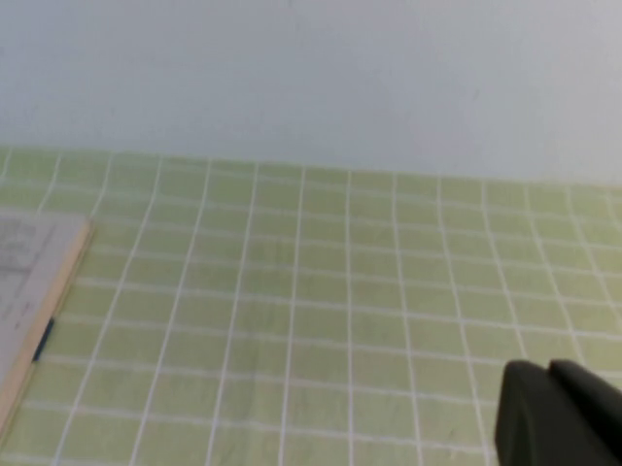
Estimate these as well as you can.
Which sits closer to the camera, the surface at (237, 364) or the surface at (524, 309), in this frame? -> the surface at (237, 364)
Checking: how far is the surface at (366, 88) from my camera right now? Give it in mm. -> 557 millimeters
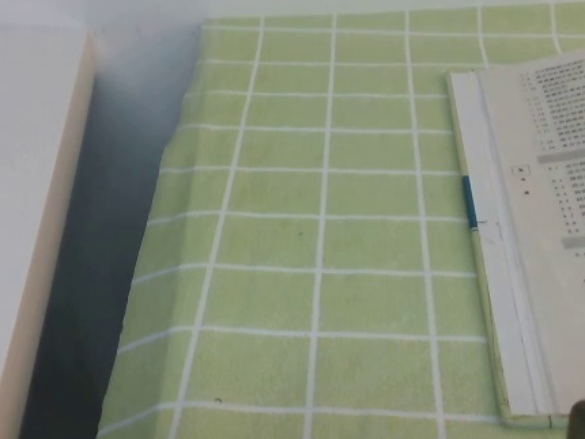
Which sits closer to the camera, the surface at (456, 258) or the surface at (207, 402), in this frame? -> the surface at (207, 402)
Checking: how far is the surface at (535, 367) from my camera right now? Give it in mm. -> 332 millimeters
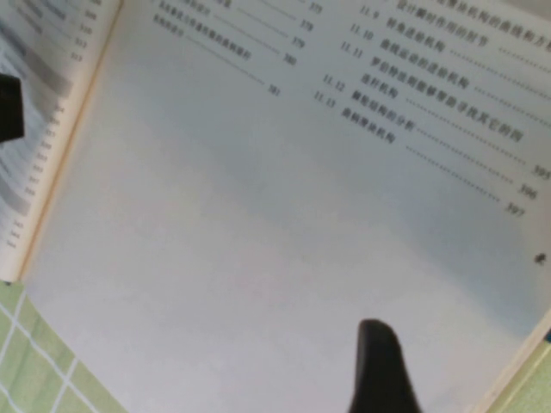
Which sits closer to the camera, the surface at (362, 261) or the surface at (538, 188), in this frame? -> the surface at (538, 188)
Checking: how far is the surface at (535, 113) from my camera right now? Give it in mm. -> 133 millimeters
